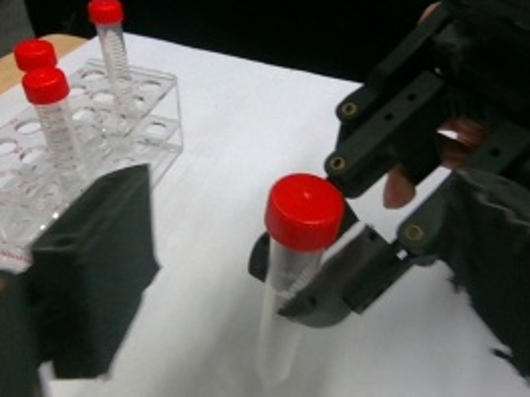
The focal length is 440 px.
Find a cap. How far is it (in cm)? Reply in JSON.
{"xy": [45, 83], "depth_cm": 21.5}
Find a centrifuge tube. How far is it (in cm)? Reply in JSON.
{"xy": [303, 214], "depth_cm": 11.6}
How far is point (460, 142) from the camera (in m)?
0.19
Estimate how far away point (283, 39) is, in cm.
103.8
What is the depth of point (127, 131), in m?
0.29
